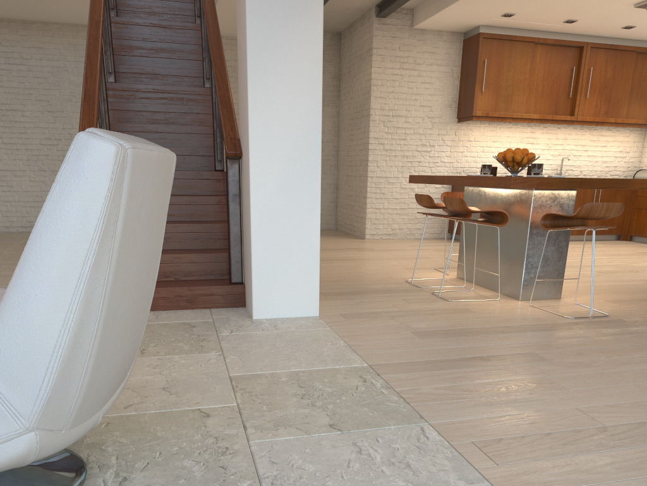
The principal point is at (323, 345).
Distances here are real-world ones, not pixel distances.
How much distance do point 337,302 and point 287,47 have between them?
1712 mm

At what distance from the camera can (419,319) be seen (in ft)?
12.0

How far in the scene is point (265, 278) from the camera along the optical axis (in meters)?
3.54

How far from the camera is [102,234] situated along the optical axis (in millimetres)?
1177

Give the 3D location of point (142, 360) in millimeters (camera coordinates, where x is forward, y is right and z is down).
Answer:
(2783, -914, 73)

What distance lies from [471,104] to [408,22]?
4.49 feet

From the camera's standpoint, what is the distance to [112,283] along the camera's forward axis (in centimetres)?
127

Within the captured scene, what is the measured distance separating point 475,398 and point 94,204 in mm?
1753

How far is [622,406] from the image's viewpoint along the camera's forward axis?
232cm

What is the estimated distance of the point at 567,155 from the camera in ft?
28.1

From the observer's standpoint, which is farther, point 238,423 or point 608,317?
point 608,317

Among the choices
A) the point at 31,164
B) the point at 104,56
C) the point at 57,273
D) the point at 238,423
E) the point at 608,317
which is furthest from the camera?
the point at 31,164

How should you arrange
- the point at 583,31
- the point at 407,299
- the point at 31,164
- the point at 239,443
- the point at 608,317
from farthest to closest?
the point at 31,164
the point at 583,31
the point at 407,299
the point at 608,317
the point at 239,443

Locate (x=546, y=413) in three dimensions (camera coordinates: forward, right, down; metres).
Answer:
(2.24, 0.91, 0.27)

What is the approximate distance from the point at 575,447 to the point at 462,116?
695 cm

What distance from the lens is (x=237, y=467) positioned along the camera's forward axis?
5.87 ft

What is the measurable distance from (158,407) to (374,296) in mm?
2451

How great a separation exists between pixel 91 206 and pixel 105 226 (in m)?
0.05

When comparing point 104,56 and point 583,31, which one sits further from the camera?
point 583,31

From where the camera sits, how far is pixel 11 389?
118 cm

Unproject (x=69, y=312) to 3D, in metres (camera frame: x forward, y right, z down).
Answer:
(1.18, -0.55, -0.07)

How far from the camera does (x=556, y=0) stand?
619 cm

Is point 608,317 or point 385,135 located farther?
point 385,135
